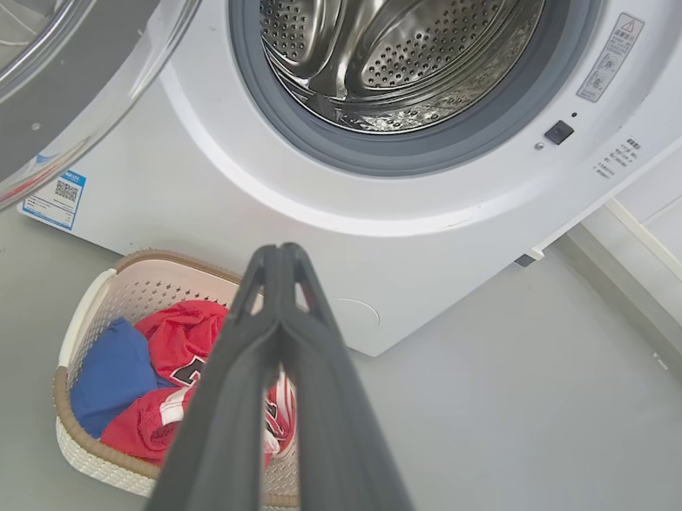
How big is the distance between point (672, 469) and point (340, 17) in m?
1.370

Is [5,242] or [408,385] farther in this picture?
[408,385]

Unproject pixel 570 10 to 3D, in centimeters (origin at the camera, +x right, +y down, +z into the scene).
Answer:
(20.8, -22.4, 38.9)

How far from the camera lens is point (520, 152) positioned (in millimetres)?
496

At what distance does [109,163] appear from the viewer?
0.483 meters

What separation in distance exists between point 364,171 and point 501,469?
63.9cm

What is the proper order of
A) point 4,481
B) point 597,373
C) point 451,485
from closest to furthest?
point 4,481
point 451,485
point 597,373

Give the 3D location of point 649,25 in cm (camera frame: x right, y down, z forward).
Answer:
(28.5, -21.2, 39.7)

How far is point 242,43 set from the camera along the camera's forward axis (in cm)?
41.0

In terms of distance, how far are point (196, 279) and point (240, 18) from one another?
309mm

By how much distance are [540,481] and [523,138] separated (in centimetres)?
70.1

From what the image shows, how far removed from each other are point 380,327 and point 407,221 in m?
0.218

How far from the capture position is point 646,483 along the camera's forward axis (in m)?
1.068

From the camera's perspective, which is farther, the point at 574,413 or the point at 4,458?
the point at 574,413

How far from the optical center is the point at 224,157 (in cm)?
49.2

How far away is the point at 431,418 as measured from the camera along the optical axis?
0.805m

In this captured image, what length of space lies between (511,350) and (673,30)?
84.0cm

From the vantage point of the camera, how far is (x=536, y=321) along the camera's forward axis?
4.141ft

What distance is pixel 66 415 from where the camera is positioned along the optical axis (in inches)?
13.09

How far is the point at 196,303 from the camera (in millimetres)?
552

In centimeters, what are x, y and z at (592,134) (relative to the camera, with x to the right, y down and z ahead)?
(26.9, -13.0, 47.3)

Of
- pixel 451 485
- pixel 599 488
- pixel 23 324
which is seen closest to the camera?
pixel 23 324

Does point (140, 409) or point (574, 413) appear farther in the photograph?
point (574, 413)
